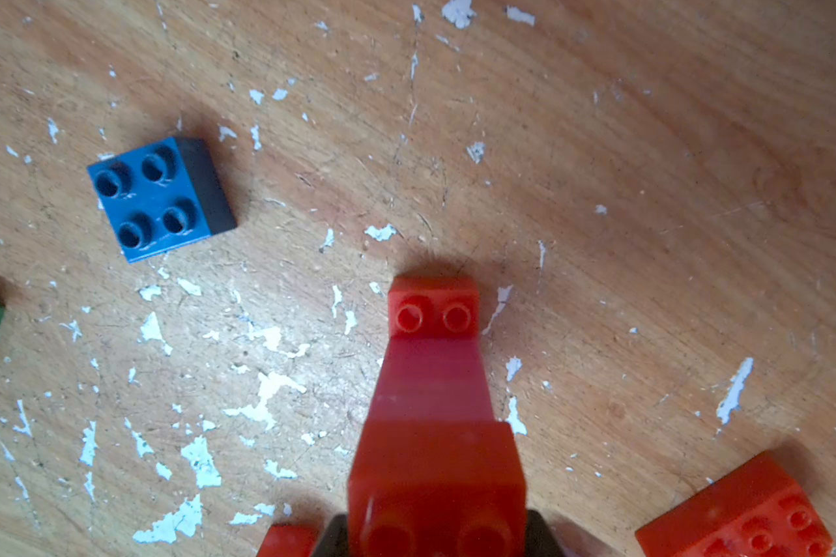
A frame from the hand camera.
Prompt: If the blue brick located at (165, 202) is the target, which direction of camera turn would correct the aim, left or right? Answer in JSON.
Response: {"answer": "left"}

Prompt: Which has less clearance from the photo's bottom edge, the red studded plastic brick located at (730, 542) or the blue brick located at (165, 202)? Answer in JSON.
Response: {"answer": "the red studded plastic brick"}

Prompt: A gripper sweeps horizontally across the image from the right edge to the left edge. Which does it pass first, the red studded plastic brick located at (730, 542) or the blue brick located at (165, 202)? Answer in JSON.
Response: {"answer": "the red studded plastic brick"}

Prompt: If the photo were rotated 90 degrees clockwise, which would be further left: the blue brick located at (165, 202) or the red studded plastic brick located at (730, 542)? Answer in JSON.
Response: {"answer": "the red studded plastic brick"}

